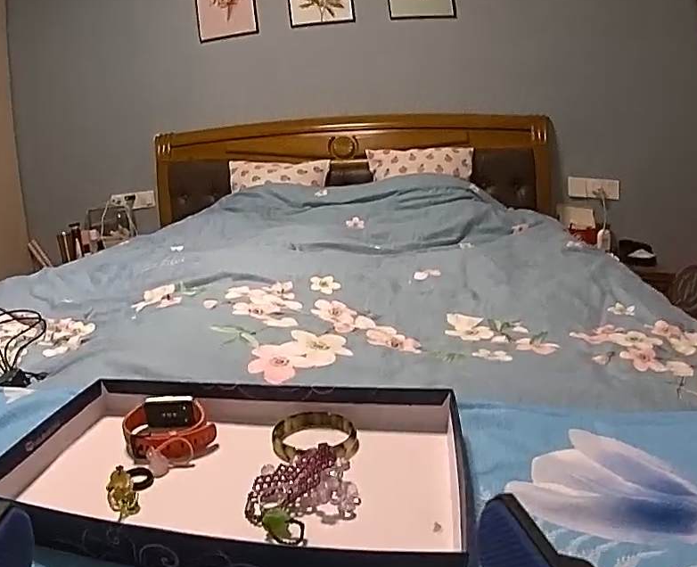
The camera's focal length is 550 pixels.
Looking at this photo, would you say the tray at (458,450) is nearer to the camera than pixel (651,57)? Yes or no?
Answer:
Yes.
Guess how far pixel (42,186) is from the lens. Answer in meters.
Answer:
2.729 m.
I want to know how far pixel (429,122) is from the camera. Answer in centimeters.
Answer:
229.3 cm.
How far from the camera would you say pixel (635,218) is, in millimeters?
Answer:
2316 mm.
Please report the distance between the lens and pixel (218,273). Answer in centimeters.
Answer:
109.2 cm.
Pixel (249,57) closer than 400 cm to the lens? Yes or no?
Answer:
Yes.
